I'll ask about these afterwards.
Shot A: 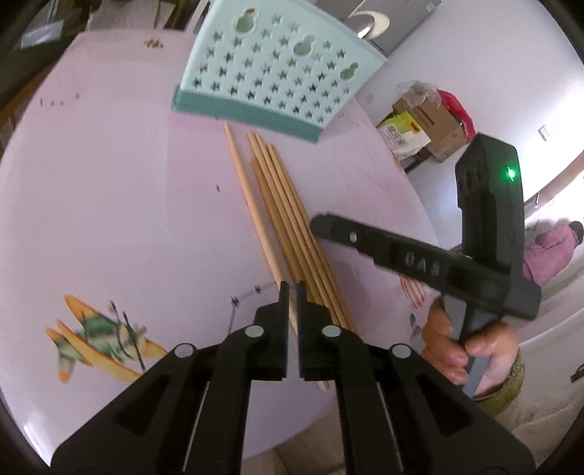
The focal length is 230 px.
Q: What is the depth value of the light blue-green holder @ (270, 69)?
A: The light blue-green holder @ (270, 69) appears at a camera distance of 17 centimeters.
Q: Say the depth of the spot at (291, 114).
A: The distance between the lens and the spot at (291, 114) is 22 centimeters.
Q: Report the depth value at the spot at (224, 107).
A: The camera's distance to the spot at (224, 107) comes out to 19 centimeters.
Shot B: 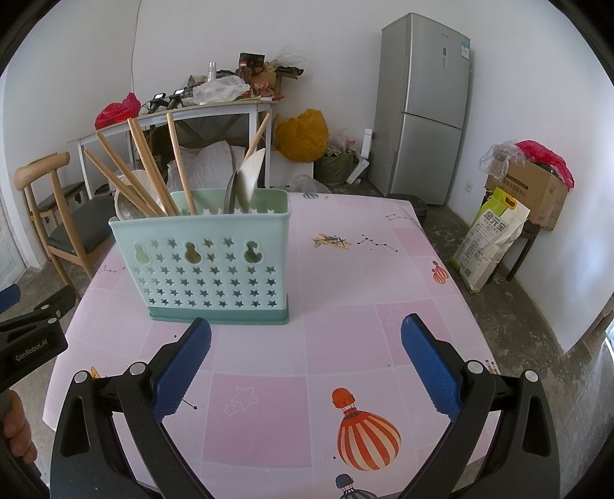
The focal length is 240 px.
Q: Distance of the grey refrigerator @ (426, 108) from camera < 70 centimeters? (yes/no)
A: no
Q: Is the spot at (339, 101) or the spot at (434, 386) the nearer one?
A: Between the spot at (339, 101) and the spot at (434, 386), the one that comes first in depth is the spot at (434, 386).
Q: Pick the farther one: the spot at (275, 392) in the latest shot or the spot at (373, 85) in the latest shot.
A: Measured from the camera, the farther of the spot at (275, 392) in the latest shot and the spot at (373, 85) in the latest shot is the spot at (373, 85) in the latest shot.
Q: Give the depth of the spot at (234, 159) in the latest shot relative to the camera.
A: The spot at (234, 159) in the latest shot lies at roughly 149 centimeters from the camera.
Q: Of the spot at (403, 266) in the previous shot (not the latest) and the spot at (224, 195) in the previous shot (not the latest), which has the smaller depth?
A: Out of the spot at (403, 266) in the previous shot (not the latest) and the spot at (224, 195) in the previous shot (not the latest), closest to the camera is the spot at (403, 266) in the previous shot (not the latest).
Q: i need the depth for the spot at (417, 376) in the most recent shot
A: Relative to the camera, the spot at (417, 376) in the most recent shot sits at a depth of 22 centimeters.
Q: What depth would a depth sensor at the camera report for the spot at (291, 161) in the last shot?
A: From where the picture was taken, the spot at (291, 161) in the last shot is about 171 centimeters away.
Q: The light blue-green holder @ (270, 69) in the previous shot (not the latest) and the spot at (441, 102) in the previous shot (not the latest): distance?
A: The vector from the light blue-green holder @ (270, 69) in the previous shot (not the latest) to the spot at (441, 102) in the previous shot (not the latest) has a length of 144 centimeters.
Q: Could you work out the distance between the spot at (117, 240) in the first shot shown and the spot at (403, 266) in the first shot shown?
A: The vector from the spot at (117, 240) in the first shot shown to the spot at (403, 266) in the first shot shown has a length of 16 centimeters.
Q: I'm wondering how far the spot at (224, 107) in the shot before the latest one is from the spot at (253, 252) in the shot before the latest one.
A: The real-world distance between the spot at (253, 252) in the shot before the latest one and the spot at (224, 107) in the shot before the latest one is approximately 15 centimeters.
